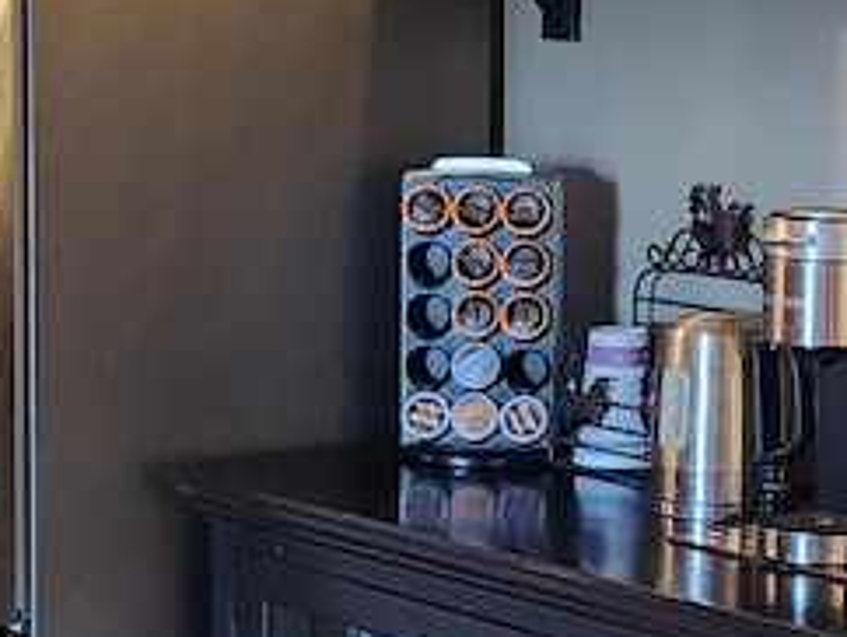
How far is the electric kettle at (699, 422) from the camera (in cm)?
274.0
